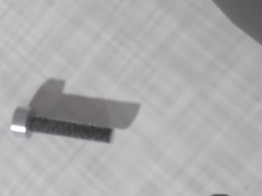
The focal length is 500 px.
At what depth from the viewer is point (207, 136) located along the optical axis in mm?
233

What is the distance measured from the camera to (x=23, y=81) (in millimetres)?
246

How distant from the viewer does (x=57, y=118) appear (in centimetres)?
24.1

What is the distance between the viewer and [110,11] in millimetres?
245

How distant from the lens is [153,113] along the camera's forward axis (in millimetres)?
237

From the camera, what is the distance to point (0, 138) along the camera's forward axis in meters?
0.243

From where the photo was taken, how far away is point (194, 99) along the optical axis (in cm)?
23.5
